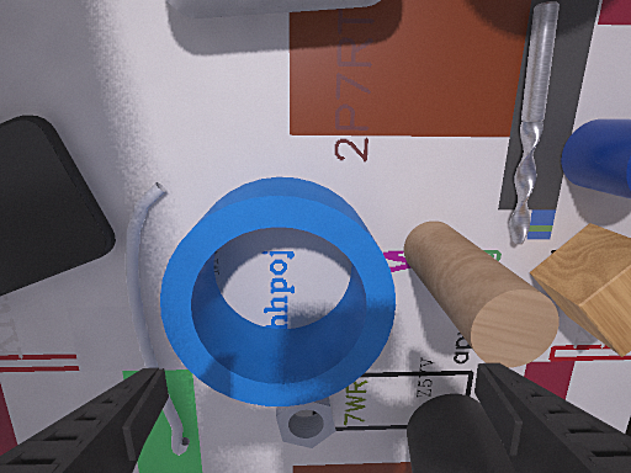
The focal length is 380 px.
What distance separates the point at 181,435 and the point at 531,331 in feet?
0.691

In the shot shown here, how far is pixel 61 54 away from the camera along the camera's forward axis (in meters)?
0.176

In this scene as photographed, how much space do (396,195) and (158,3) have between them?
14.3cm

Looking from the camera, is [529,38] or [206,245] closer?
[206,245]

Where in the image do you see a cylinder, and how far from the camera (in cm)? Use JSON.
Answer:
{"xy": [482, 296], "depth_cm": 13.2}

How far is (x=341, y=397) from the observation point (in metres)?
0.241

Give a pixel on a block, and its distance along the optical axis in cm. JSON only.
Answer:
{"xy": [593, 283], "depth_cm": 18.4}

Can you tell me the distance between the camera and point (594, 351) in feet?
0.786

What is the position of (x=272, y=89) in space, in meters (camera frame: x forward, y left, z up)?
(0.184, 0.020, 0.071)

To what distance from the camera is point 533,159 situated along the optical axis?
19.5cm

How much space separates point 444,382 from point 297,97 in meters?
0.190

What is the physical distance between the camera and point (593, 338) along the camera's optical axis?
237mm

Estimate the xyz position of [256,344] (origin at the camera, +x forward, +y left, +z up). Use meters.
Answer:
(0.204, 0.031, -0.057)

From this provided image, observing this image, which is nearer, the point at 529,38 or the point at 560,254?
the point at 529,38

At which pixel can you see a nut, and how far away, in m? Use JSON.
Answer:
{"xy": [306, 425], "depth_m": 0.237}

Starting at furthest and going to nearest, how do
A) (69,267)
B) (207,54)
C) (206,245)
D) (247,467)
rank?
(247,467) > (69,267) > (207,54) > (206,245)

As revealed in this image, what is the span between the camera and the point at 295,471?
257mm

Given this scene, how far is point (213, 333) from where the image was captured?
185 mm

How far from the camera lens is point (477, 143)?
7.76 inches

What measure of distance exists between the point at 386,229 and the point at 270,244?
63 millimetres
